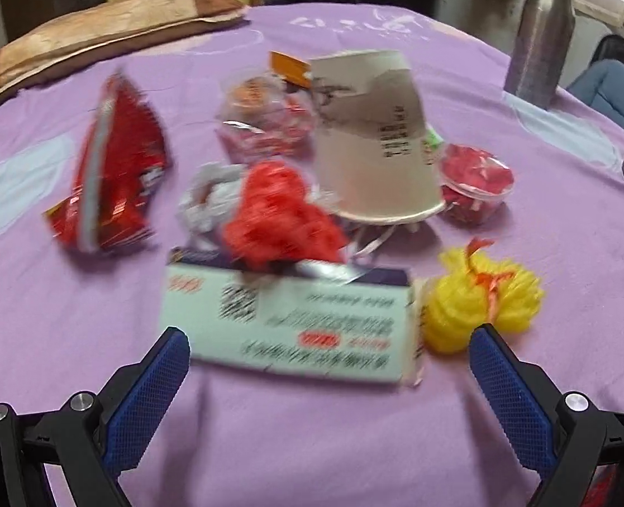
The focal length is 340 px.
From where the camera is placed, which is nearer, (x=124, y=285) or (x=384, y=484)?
(x=384, y=484)

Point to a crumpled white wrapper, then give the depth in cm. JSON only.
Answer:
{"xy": [206, 205], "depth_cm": 17.4}

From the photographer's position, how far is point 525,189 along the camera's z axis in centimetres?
22.4

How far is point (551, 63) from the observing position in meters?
0.291

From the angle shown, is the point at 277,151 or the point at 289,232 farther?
the point at 277,151

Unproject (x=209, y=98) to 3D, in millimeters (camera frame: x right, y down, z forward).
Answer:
(-106, -156, 313)

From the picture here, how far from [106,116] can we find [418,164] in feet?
0.541

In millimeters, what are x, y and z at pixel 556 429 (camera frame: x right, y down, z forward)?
(55, 42, 56)

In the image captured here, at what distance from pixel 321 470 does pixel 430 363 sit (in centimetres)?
6.5

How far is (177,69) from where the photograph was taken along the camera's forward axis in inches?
15.21

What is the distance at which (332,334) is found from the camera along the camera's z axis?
126 millimetres

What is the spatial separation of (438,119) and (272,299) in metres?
0.253

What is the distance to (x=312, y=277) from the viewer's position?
0.428 feet

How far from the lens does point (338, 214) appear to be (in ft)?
0.596

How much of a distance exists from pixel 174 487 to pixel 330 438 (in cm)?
6.4

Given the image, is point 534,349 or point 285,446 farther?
point 534,349

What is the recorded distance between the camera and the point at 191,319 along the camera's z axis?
13.2 cm

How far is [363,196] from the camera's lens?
0.168 m
